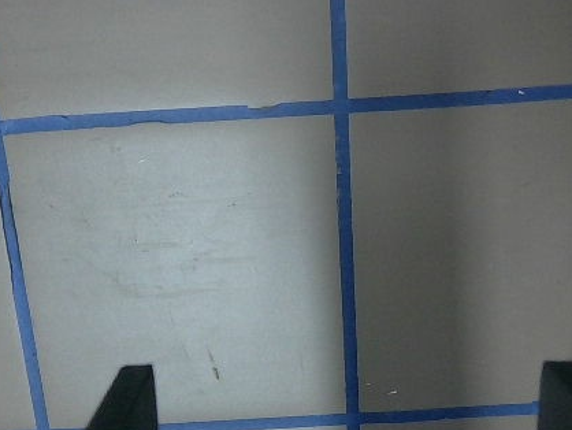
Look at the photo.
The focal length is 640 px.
(1) What depth does the camera see pixel column 279, row 173 at? [millimeters] Roughly is fine. Just the number.
Solution: 448
(2) Not the pixel distance, the real one: how far is pixel column 320, row 0 from pixel column 233, row 427? [millimeters] Roughly is fine. Just the number.
Solution: 320
(3) what depth is pixel column 233, row 427 at
[millimeters] Roughly is fine. Just the number.
Solution: 495
(4) depth of pixel column 273, row 373
[millimeters] Roughly is fine. Just the number.
Solution: 483
(5) what depth is pixel column 242, row 392 at
[millimeters] Roughly is fine. Just the number.
Solution: 488
(6) How far away does pixel column 320, row 0 sit from the point where this was shot? [millimeters] Roughly is fine. Just the number.
Solution: 422
